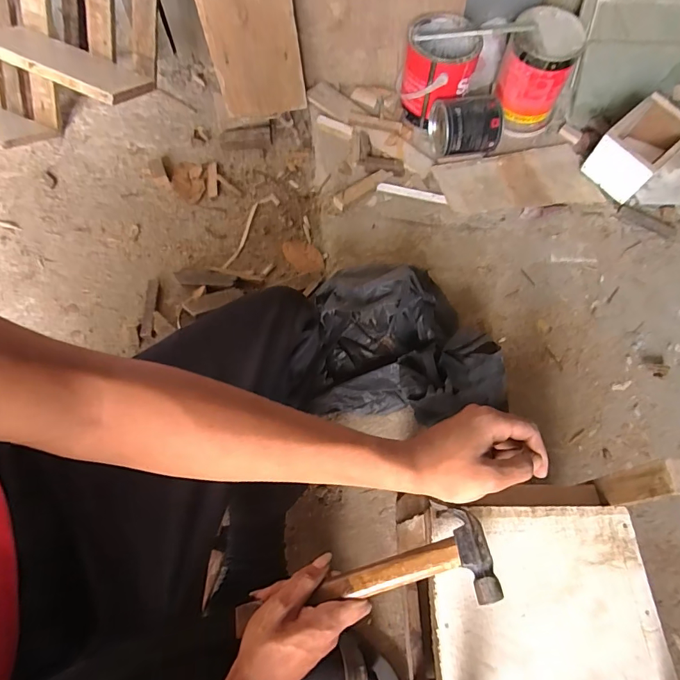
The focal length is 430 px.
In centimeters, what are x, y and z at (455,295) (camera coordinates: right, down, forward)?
(22.7, -8.6, 82.9)

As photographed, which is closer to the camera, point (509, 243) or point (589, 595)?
point (589, 595)

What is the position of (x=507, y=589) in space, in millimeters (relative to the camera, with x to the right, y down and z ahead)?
(163, 243, 395)

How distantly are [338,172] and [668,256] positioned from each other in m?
0.722

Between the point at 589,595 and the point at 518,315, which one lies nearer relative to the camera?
the point at 589,595

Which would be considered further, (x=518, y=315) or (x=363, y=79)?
(x=363, y=79)

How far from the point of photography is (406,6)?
921mm

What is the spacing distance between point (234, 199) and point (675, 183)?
38.74 inches

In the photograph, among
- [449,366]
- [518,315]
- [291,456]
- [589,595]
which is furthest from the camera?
[518,315]

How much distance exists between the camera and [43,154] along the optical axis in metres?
0.997

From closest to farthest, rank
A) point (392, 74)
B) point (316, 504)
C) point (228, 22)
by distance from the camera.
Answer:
point (316, 504) → point (228, 22) → point (392, 74)

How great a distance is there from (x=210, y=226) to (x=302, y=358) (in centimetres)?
46.9

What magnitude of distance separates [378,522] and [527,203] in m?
0.712

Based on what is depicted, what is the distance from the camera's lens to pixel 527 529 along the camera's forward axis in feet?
1.377

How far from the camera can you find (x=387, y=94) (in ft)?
3.403

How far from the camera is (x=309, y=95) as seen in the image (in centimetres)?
105.9

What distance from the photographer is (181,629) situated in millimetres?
380

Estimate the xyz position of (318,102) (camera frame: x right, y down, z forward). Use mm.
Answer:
(-47, -557, 1050)

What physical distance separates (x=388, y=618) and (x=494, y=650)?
0.892 ft

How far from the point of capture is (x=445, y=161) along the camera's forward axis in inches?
36.79

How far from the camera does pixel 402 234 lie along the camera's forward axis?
88.3cm

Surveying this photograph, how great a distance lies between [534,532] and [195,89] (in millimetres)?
1197

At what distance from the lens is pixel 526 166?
0.946 meters
